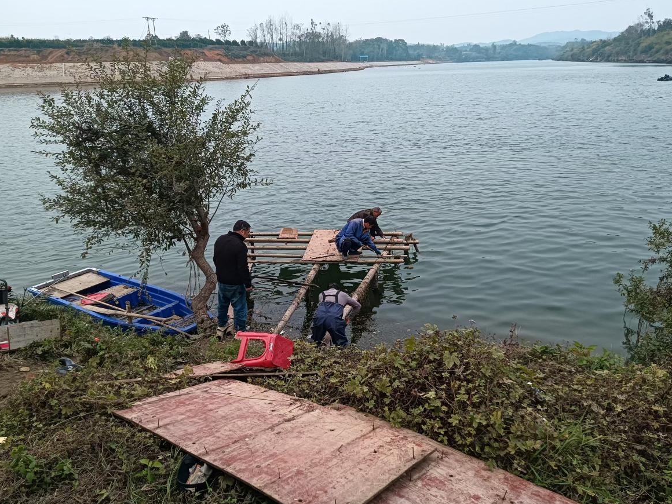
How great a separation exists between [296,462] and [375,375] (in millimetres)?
1626

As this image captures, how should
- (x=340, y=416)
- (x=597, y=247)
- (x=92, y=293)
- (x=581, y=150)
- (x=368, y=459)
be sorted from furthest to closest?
(x=581, y=150) → (x=597, y=247) → (x=92, y=293) → (x=340, y=416) → (x=368, y=459)

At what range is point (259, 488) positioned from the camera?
4279 mm

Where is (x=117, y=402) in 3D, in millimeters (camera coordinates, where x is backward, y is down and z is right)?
(-5952, 1730, -2507)

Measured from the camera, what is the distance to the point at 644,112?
3912 cm

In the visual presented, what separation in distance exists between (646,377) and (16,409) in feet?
24.4

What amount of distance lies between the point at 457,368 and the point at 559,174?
67.9 feet

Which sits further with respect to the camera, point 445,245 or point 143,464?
point 445,245

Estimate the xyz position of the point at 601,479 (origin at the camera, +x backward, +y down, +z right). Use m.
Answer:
(-4.73, 2.12, 2.47)

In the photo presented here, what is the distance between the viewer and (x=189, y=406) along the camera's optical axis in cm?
583

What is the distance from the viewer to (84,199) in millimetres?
10274

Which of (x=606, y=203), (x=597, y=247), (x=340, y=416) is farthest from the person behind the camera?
(x=606, y=203)

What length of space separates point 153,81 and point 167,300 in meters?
4.86

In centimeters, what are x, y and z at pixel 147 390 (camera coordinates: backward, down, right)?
(-639, 170, -233)

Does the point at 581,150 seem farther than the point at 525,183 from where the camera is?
Yes

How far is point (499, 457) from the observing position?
4.91 meters

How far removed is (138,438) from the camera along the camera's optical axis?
17.1 ft

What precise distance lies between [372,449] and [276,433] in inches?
39.4

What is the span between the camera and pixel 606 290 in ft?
41.9

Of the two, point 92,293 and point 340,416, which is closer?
point 340,416

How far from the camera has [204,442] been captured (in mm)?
4984

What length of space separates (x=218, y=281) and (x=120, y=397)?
4.21 m

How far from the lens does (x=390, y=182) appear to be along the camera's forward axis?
24067 millimetres
